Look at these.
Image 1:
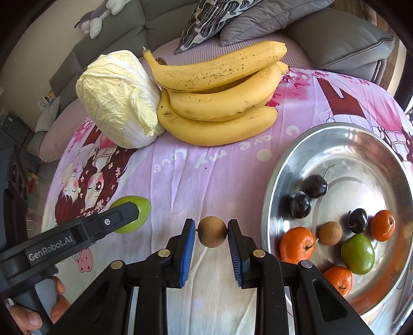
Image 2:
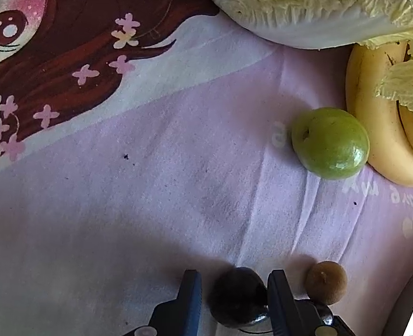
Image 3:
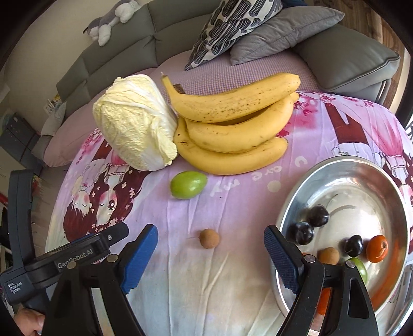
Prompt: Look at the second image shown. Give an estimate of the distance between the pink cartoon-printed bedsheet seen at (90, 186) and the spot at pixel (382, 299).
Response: Around 0.22 metres, point to point.

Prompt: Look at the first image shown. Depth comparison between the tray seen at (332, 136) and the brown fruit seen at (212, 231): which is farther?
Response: Probably the tray.

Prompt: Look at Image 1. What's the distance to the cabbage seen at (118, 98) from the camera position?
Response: Around 0.14 metres.

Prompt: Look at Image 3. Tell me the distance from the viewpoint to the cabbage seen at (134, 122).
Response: Its depth is about 0.16 metres.

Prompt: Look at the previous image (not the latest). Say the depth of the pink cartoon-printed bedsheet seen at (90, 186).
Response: The pink cartoon-printed bedsheet seen at (90, 186) sits about 0.11 metres away.

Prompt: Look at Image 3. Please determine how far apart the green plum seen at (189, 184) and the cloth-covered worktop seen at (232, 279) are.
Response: approx 0.14 metres

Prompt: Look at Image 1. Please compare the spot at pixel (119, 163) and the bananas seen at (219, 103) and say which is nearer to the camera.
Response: Should be the bananas seen at (219, 103).

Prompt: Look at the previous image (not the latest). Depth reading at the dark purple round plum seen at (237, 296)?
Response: Estimated at 0.11 metres.

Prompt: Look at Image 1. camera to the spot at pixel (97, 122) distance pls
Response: I'd say 0.17 metres.

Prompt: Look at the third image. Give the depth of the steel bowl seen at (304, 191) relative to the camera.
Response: It's roughly 0.17 metres from the lens.

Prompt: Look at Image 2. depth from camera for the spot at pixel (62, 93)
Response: Estimated at 0.11 metres.

